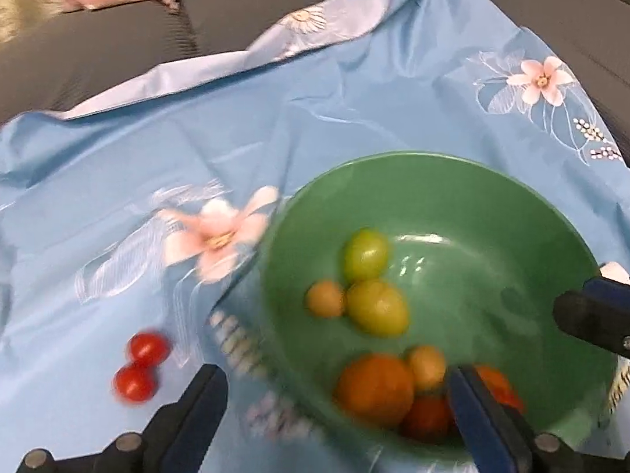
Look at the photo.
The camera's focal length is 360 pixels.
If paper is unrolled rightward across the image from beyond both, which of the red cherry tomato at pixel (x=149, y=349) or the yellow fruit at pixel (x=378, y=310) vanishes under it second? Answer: The yellow fruit.
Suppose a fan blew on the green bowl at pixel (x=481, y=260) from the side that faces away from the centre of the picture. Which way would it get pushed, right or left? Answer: Left.
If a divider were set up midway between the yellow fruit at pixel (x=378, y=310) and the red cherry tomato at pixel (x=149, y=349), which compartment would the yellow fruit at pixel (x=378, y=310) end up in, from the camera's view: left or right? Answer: Right.
